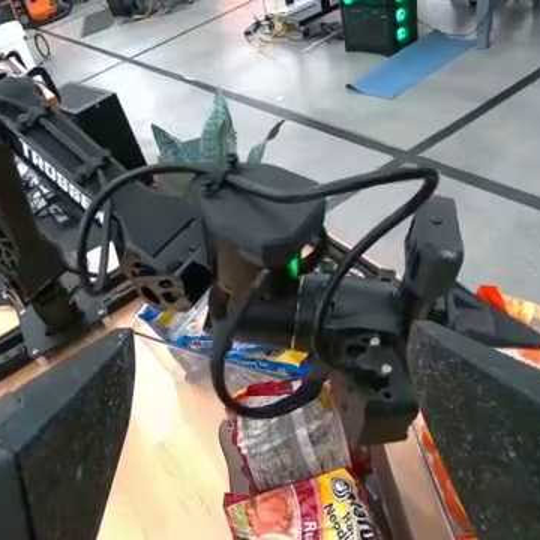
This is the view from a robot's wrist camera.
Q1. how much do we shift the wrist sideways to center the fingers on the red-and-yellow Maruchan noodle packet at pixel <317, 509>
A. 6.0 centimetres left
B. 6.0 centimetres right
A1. B

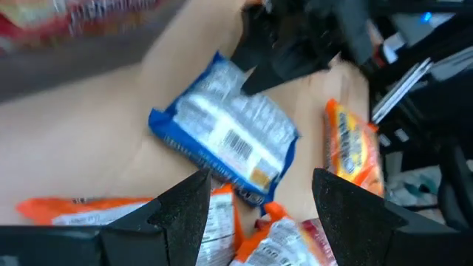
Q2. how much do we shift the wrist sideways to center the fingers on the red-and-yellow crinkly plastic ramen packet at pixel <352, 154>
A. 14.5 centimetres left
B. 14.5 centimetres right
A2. B

